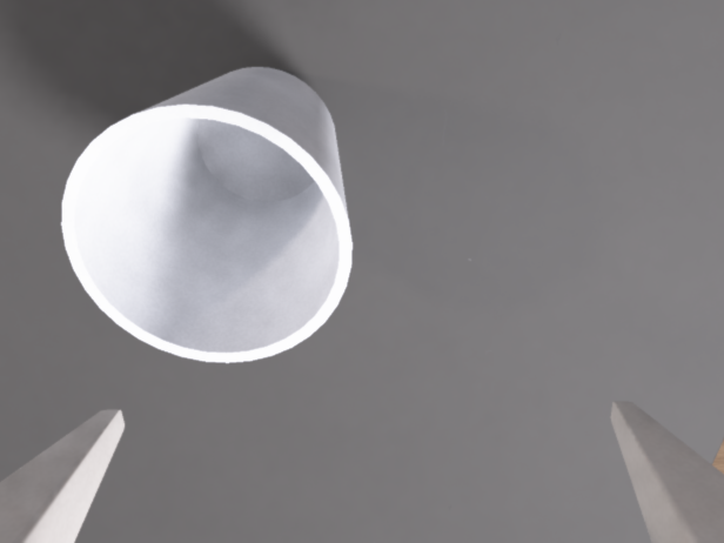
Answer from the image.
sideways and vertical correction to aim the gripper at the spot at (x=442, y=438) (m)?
In the plane normal to the approach direction, the tool must move to align with the spot at (x=442, y=438) by 0.025 m right and 0.120 m down.

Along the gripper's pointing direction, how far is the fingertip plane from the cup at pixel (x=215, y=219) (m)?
Only counting the approach direction, the cup at pixel (x=215, y=219) is forward of the fingertip plane by 0.106 m.

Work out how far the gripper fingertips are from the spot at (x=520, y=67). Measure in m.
Straight-line range from the fingertips to the spot at (x=520, y=67): 0.142 m.

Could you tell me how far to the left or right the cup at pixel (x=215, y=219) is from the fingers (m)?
The left/right displacement of the cup at pixel (x=215, y=219) relative to the tool tip is 0.056 m left.

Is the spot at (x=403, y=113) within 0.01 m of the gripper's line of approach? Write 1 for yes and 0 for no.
0

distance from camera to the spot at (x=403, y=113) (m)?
From the viewpoint of this photo, the spot at (x=403, y=113) is 0.244 m away.

